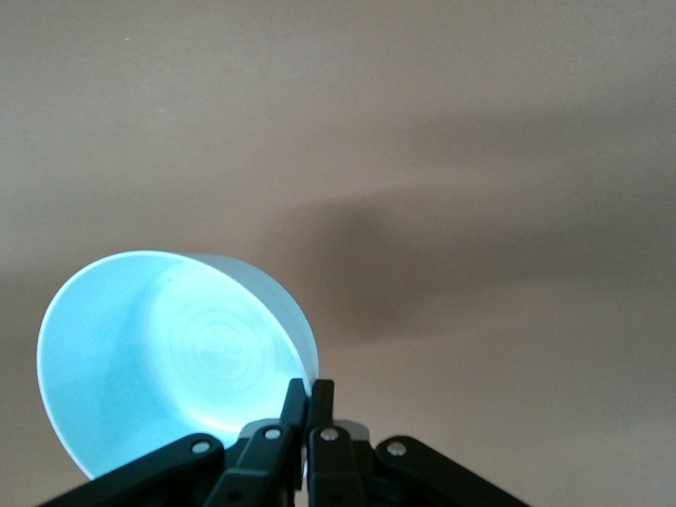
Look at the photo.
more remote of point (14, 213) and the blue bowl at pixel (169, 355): Point (14, 213).
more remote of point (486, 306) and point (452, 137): Point (486, 306).
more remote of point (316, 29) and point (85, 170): Point (85, 170).
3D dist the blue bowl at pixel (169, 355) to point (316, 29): 22 centimetres.
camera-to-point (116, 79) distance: 28 centimetres.
